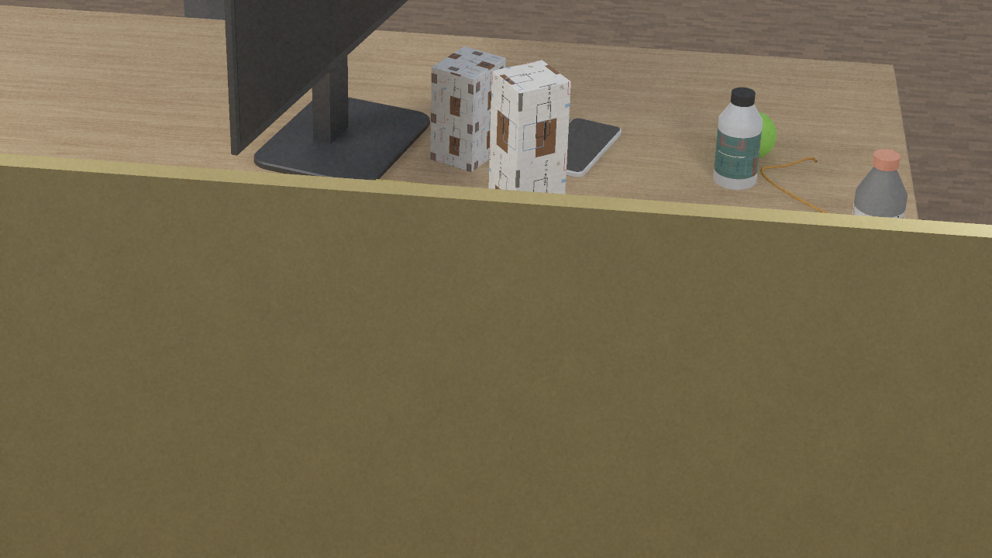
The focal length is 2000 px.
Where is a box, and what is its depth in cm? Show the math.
Location: (529, 129)
Edges: (491, 124), (568, 128)
Apparent size = √((568 - 491)² + (128 - 124)²) = 77 px
Physical size ≈ 9.1 cm
Distance = focal length · physical size / apparent size = 2000 · 9.1 / 77 = 236.4 cm
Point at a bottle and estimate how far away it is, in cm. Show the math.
Location: (738, 142)
Edges: (733, 188), (743, 87)
Apparent size = √((743 - 733)² + (188 - 87)²) = 101 px
Physical size ≈ 13.1 cm
Distance = focal length · physical size / apparent size = 2000 · 13.1 / 101 = 259.4 cm
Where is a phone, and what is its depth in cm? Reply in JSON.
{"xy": [587, 144], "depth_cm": 262.0}
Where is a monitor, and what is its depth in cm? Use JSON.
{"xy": [299, 61], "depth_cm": 242.7}
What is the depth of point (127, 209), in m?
1.586
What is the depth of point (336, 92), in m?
2.580
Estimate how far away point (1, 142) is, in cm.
259.8
